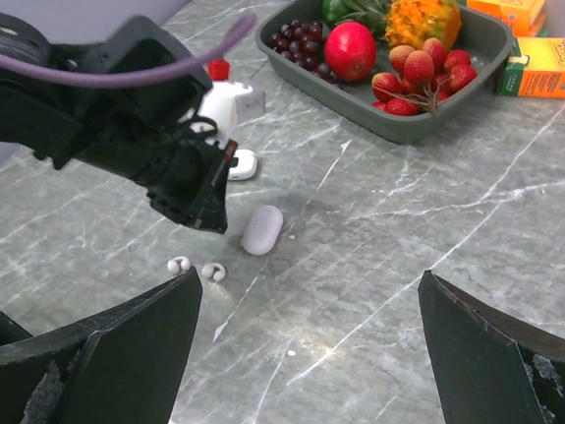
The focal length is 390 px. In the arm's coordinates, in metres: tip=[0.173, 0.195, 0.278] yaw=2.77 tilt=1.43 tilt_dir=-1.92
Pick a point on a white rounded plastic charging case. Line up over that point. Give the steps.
White rounded plastic charging case: at (262, 230)
Spot straight below the gripper: (360, 395)
Offset right in the picture ≈ -0.114 m
Offset up in the picture ≈ 0.195 m
Picture right, in the arm's axes = (cos(yaw), sin(yaw)) = (cos(2.77), sin(2.77)) = (-0.932, 0.363)
Picture up, in the arm's axes = (-sin(yaw), cos(yaw)) = (-0.363, -0.932)
Move = offset right * picture right + offset up * picture up = -0.114 * (-0.932, 0.363) + 0.195 * (-0.363, -0.932) = (0.035, -0.223) m
Target = tip + move = (0.173, 0.195) + (0.035, -0.223) = (0.208, -0.028) m
Distance to move = sqrt(0.035^2 + (-0.223)^2) = 0.226 m
Lined up to begin with (within 0.02 m)? 0.226 >= 0.02, so no
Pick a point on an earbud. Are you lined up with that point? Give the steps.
Earbud: at (212, 271)
Spot straight below the gripper: (360, 395)
Offset right in the picture ≈ -0.170 m
Offset up in the picture ≈ 0.141 m
Picture right, in the arm's axes = (cos(yaw), sin(yaw)) = (cos(2.77), sin(2.77)) = (-0.932, 0.363)
Picture up, in the arm's axes = (-sin(yaw), cos(yaw)) = (-0.363, -0.932)
Move = offset right * picture right + offset up * picture up = -0.170 * (-0.932, 0.363) + 0.141 * (-0.363, -0.932) = (0.107, -0.193) m
Target = tip + move = (0.173, 0.195) + (0.107, -0.193) = (0.280, 0.002) m
Distance to move = sqrt(0.107^2 + (-0.193)^2) = 0.221 m
Lined up (within 0.02 m)? 0.221 >= 0.02, so no
